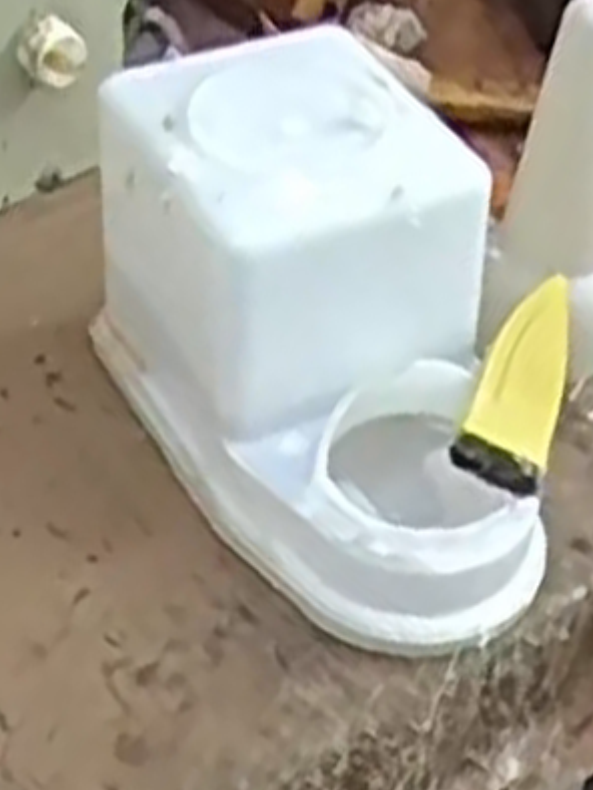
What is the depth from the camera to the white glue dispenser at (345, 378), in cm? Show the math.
Edge pixels: (305, 29), (404, 657)
Real span parallel to the image plane ≈ 21.7 cm
Span in the image = √((404 − 305)² + (657 − 29)²) = 636 px
Focal length ≈ 1620 px
Depth = focal length × real span ÷ span in the image = 1620 × 21.7 ÷ 636 = 55.3 cm
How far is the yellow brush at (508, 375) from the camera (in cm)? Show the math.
Edge pixels: (565, 278), (487, 483)
Real span parallel to the image plane ≈ 7.5 cm
Span in the image = √((565 − 487)² + (483 − 278)²) = 219 px
Depth = focal length × real span ÷ span in the image = 1620 × 7.5 ÷ 219 = 55.5 cm
